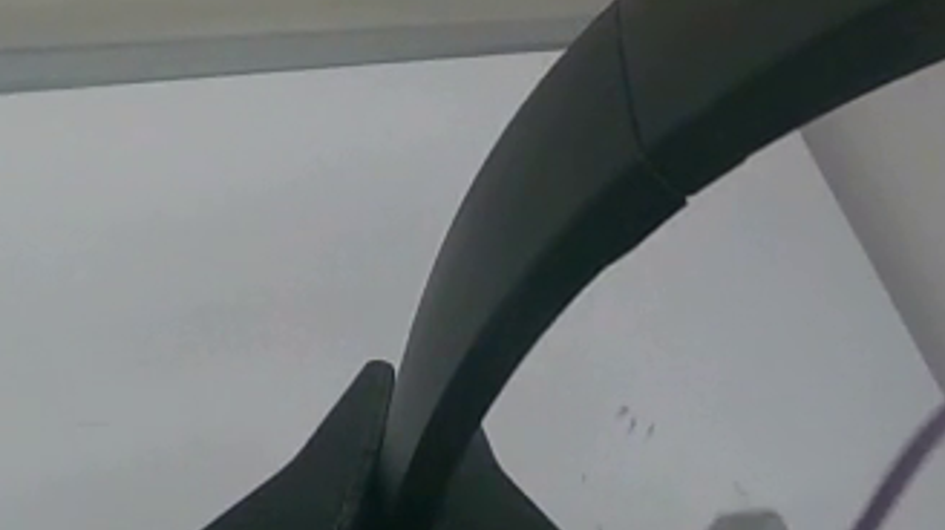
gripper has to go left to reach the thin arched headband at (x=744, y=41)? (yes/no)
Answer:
no
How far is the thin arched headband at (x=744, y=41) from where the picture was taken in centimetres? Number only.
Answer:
7
